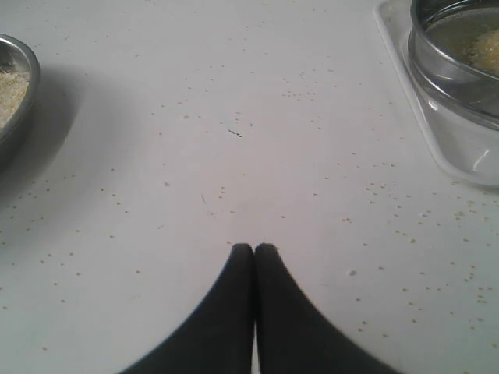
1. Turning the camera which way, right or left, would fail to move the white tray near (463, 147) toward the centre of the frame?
Left.
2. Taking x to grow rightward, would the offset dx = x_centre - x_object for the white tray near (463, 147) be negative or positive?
Negative.
